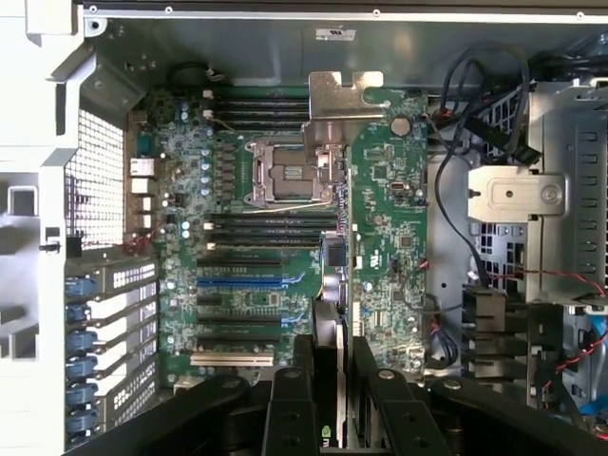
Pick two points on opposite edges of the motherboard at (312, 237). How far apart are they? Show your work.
Physical size ≈ 29.0 cm
Edges: (150, 237), (425, 237)
Size in the image = 425 - 150 = 275 px
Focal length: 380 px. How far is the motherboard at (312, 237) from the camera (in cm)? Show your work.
Distance from the camera = focal length × physical size / size in the image = 380 × 29.0 / 275 = 40.1 cm
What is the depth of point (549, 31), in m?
0.27
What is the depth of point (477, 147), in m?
0.40
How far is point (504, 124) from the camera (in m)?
0.36
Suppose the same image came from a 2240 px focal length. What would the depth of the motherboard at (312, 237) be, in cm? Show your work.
Distance from the camera = focal length × physical size / size in the image = 2240 × 29.0 / 275 = 236.2 cm
